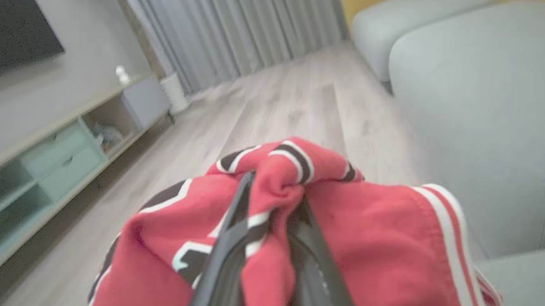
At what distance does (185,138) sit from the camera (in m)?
2.318

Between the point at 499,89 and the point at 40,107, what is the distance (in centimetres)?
238.9

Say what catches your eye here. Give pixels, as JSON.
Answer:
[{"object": "red garment", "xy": [388, 250]}]

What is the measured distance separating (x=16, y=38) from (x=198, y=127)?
4.149 feet

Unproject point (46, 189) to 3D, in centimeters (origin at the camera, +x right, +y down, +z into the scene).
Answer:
(-115.8, 18.7, 154.1)

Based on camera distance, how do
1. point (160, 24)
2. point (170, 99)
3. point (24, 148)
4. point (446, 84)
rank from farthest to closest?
point (160, 24), point (170, 99), point (24, 148), point (446, 84)

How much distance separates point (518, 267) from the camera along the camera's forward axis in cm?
30.9

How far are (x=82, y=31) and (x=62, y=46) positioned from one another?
0.399 metres

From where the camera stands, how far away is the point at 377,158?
122.1 centimetres

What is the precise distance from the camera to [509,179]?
0.480 m

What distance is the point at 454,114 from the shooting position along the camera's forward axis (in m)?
0.679

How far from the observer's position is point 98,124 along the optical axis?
7.461ft

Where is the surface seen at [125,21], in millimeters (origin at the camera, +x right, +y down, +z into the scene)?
(-1448, -1308, 3013)

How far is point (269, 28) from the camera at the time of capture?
3.340 metres

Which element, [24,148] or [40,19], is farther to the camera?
[40,19]

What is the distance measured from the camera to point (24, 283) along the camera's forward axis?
1331 millimetres

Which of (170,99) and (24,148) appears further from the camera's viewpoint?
(170,99)

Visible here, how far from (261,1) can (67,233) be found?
9.075 ft
